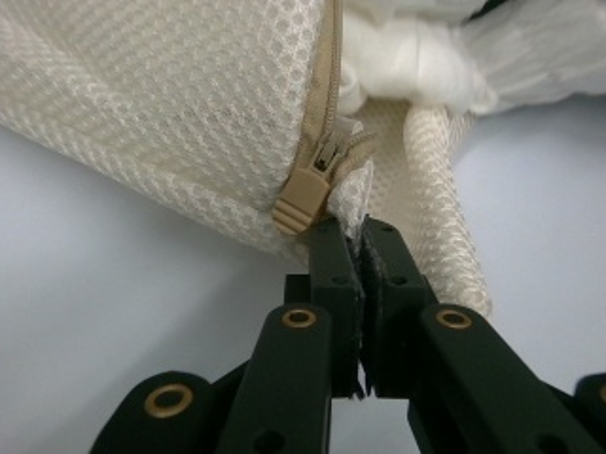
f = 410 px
Prompt: For this image, determine the depth of pixel (67, 76). Round it. Don't use digits.
Response: Four inches.

Prompt: For this image, determine the depth of pixel (252, 288). Round it. Don't use digits.
Response: Five inches.

Prompt: For this image, determine the depth of pixel (230, 103). Round it. Don't use digits.
Response: Four inches.

Prompt: For this image, determine the depth of pixel (55, 52). Round it. Don't use digits.
Response: Four inches.

Prompt: For this image, determine the depth of pixel (565, 229). Round it. Don't use digits.
Response: Seven inches.

Prompt: For this image, determine the depth of pixel (402, 80). Round it. Don't use digits.
Response: Five inches.

Prompt: What's the distance from my viewpoint to pixel (260, 87)? Round it. Don't use digits.
Response: Four inches.

